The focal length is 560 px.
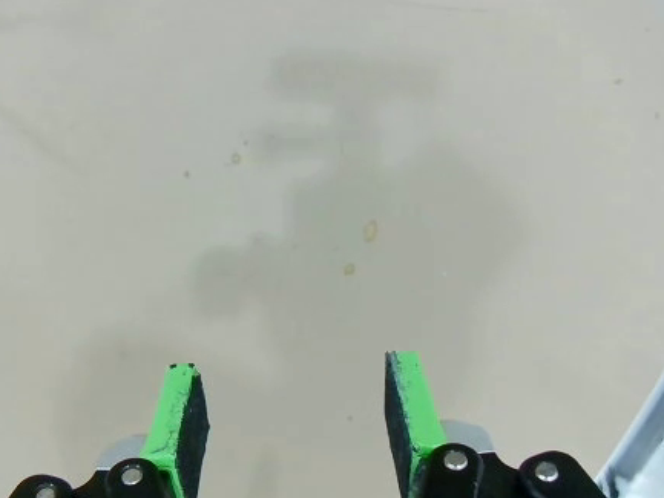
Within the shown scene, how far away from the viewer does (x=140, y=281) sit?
0.288m

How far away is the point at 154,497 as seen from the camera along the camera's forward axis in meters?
0.097

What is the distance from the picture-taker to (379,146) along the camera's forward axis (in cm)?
28.0

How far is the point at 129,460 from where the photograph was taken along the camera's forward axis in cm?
10.6

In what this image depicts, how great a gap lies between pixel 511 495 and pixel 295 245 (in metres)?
0.201

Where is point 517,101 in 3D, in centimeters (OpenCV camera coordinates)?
(10.0, -7.8, 27.9)

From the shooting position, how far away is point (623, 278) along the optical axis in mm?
307

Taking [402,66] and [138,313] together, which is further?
[138,313]

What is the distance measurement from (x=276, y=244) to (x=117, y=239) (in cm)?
8.6

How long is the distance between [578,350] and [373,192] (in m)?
0.163

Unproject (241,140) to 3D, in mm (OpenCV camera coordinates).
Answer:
(-45, -55, 274)

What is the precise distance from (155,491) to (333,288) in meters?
0.203

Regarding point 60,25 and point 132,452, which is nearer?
point 132,452

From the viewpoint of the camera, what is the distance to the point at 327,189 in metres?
0.283

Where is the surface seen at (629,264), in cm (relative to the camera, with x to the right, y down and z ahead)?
(18.1, 0.8, 30.5)

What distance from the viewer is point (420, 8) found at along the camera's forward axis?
26.4 cm

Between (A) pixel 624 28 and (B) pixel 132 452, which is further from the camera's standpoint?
(A) pixel 624 28

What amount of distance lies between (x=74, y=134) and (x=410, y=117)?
175 mm

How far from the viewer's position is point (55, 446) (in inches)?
12.19

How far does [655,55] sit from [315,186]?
21.7 cm

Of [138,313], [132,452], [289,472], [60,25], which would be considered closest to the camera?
[132,452]

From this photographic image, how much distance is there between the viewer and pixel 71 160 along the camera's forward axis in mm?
269

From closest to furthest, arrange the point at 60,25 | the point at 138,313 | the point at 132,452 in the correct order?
the point at 132,452
the point at 60,25
the point at 138,313
